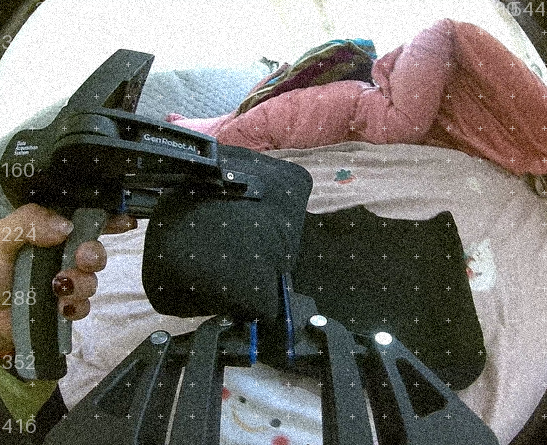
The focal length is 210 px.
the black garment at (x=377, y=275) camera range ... 0.21 m
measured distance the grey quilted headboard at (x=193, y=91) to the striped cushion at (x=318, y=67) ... 0.76 m
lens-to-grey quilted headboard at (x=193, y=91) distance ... 0.93 m
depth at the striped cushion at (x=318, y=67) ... 0.49 m
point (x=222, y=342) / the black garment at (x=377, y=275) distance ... 0.19 m
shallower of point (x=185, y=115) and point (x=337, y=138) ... Point (x=337, y=138)
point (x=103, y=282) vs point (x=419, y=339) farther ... Point (x=103, y=282)
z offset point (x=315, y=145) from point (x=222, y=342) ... 0.45 m
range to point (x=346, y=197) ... 0.35 m
